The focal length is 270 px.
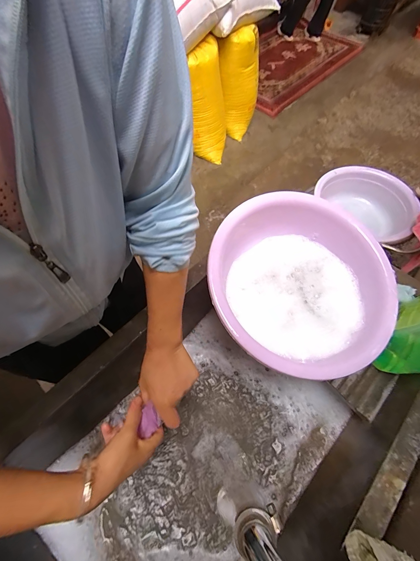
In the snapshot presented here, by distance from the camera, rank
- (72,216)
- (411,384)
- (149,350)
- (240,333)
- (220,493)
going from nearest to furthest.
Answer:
(72,216) < (149,350) < (240,333) < (411,384) < (220,493)

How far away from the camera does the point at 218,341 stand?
2.258 feet

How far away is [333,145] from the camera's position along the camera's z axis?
7.202 feet

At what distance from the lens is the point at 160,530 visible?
20.21 inches

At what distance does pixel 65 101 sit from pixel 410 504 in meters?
0.605

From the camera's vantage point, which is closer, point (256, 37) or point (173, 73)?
point (173, 73)

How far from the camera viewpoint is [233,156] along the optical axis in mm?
1955

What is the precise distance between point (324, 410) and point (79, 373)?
52.9 centimetres

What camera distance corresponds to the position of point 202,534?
51.3 cm

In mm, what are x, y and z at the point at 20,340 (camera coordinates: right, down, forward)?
(-195, 62, 277)

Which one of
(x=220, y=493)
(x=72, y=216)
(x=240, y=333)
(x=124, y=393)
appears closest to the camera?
(x=72, y=216)

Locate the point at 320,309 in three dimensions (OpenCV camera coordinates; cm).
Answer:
(21.9, 5.7, 53.2)

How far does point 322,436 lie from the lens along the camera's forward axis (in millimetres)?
594

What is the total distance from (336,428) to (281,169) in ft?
5.893

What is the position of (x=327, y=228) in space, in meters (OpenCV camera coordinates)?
(0.250, -0.110, 0.573)

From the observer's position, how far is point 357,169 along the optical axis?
101.1 centimetres

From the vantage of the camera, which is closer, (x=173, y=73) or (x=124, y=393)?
(x=173, y=73)

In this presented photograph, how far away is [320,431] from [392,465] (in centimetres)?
20.5

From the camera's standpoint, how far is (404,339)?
21.23 inches

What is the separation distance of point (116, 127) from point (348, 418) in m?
0.695

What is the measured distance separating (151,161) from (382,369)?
0.584m

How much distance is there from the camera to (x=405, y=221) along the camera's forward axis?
970 millimetres
